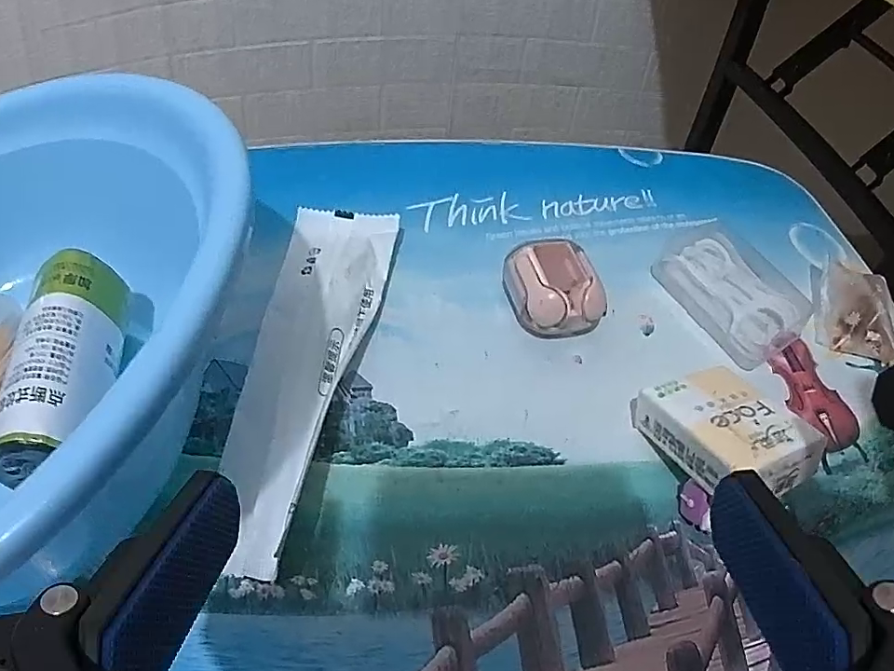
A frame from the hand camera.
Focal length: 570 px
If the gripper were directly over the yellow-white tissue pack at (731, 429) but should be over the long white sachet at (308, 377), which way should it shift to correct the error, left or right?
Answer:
Left.
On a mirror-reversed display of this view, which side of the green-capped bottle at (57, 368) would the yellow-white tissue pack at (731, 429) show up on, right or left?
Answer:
Left.
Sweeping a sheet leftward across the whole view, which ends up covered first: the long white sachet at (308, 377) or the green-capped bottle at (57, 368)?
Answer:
The long white sachet.
